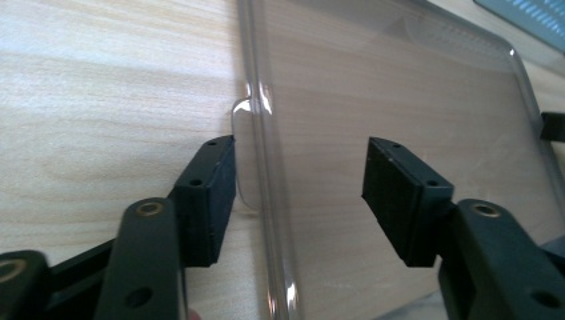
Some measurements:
Input: From where the camera stands, is the spot at column 315, row 40 or the spot at column 148, row 84 closer?
Output: the spot at column 148, row 84
Input: distance from camera to the spot at column 317, row 146? A rough figure will do.
Output: 136 mm
Input: At what distance from the camera does the spot at column 371, row 199 appear? A rough figure will do.
Output: 98 mm
Input: Does the spot at column 432, row 128 lie beyond 150 mm of the camera?
Output: yep
Input: So how far is the spot at column 371, row 199 from the spot at column 315, row 40? A rough figure will do.
Output: 94 mm
Input: what is distance of the spot at column 272, row 206 to the camera
A rough figure will do.
Output: 117 mm
